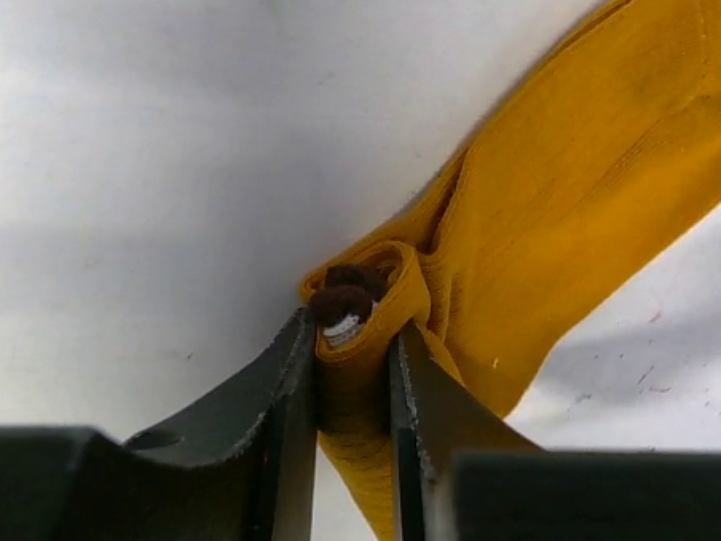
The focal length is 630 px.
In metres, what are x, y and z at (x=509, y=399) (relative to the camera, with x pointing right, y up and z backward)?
(0.046, -0.040, -0.193)

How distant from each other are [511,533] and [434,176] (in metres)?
0.127

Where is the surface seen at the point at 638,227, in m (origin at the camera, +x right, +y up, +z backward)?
(0.081, 0.013, -0.179)

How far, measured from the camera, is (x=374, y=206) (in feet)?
0.491

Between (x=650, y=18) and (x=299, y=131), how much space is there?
0.296ft

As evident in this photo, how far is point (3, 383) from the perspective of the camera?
13.4 cm

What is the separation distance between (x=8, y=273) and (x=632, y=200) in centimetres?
15.4

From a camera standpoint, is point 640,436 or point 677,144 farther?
point 640,436

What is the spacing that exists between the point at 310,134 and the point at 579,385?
0.141m

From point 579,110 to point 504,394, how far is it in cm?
8.7

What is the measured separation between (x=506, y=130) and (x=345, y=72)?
4.3 centimetres

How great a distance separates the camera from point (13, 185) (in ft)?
0.382

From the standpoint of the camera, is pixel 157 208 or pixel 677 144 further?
pixel 677 144

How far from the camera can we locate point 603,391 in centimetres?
22.8

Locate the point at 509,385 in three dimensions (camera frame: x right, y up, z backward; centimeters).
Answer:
(4.6, -3.5, -19.0)

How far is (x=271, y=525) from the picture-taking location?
73mm

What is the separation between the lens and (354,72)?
132mm

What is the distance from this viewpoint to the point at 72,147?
0.384 ft

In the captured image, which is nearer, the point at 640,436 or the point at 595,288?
the point at 595,288

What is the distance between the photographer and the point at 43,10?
105mm

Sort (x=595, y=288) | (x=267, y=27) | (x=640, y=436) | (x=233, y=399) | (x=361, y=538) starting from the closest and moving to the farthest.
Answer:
(x=233, y=399) < (x=267, y=27) < (x=595, y=288) < (x=361, y=538) < (x=640, y=436)

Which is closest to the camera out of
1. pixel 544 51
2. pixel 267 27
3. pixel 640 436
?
pixel 267 27

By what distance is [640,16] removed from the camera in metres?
0.146
